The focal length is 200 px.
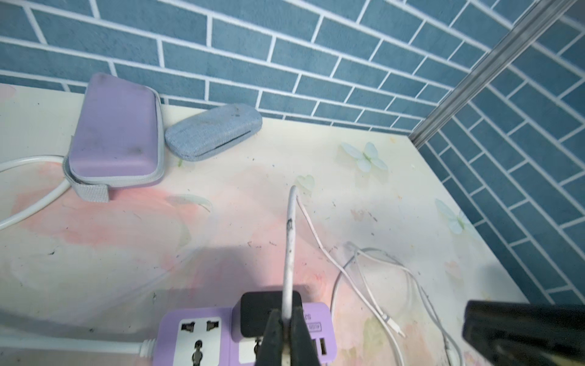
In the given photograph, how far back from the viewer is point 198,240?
0.764 ft

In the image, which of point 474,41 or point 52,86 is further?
point 474,41

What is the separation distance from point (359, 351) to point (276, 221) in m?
0.170

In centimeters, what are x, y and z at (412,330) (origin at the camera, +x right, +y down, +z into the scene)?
(16.7, 16.5, 26.9)

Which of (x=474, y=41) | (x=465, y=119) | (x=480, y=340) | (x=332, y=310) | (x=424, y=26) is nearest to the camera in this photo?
(x=480, y=340)

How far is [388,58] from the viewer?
1.272ft

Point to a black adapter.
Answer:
(256, 313)

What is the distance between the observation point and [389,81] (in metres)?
0.431

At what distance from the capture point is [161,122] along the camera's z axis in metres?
0.269

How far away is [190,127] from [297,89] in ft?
0.694

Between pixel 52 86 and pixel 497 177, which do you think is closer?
pixel 52 86

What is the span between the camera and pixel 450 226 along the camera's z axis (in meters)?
0.422

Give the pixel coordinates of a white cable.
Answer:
(290,254)

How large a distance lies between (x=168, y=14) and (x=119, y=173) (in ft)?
0.644

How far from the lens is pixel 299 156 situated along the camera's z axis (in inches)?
14.50

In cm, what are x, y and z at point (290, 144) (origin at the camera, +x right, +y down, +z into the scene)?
(0.9, -8.7, 37.6)

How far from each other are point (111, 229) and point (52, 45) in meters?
0.227

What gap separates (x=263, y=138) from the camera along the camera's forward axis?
0.360 meters

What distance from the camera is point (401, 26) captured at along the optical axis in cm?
34.7
